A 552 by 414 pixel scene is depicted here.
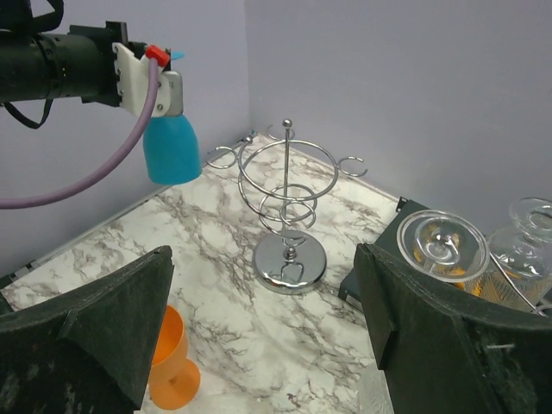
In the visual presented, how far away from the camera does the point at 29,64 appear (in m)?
0.278

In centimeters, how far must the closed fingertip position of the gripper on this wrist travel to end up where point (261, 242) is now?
53.5

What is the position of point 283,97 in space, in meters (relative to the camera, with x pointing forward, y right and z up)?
(0.892, 0.012, 0.297)

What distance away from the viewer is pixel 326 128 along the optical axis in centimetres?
85.3

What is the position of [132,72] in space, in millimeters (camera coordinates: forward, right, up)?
(298, -130, 122)

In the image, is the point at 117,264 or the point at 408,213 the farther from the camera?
the point at 408,213

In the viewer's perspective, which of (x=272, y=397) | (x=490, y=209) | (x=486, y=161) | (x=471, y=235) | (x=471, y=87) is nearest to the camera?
(x=471, y=235)

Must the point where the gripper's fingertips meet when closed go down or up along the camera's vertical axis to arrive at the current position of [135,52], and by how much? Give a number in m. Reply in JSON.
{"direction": "up", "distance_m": 0.173}

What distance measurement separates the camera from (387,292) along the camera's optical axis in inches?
4.32

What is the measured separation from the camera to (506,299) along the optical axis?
0.327 m

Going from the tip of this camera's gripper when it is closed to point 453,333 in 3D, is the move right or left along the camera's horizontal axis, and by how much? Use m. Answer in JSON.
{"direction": "right", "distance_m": 0.042}

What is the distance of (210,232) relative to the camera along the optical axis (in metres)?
0.725

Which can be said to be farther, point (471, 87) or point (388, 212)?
point (388, 212)

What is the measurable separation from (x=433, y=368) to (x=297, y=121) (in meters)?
0.869

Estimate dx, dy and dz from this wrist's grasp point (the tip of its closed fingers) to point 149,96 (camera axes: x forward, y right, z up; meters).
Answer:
(0.133, -0.102, 0.114)

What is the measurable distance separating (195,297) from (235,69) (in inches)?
23.40

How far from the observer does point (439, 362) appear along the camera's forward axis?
0.246ft

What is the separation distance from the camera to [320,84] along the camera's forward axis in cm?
79.6

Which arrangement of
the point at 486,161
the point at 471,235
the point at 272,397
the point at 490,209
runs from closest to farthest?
1. the point at 471,235
2. the point at 272,397
3. the point at 486,161
4. the point at 490,209

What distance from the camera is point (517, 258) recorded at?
1.011 ft

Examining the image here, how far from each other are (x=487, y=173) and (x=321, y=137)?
1.286 feet

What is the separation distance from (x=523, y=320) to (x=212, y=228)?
694mm

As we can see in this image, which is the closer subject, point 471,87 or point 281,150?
point 471,87

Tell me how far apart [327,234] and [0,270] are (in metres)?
0.657

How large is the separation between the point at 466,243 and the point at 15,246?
0.770 m

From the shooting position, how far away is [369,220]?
2.498 feet

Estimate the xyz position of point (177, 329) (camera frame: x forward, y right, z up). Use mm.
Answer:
(419, -126, -150)
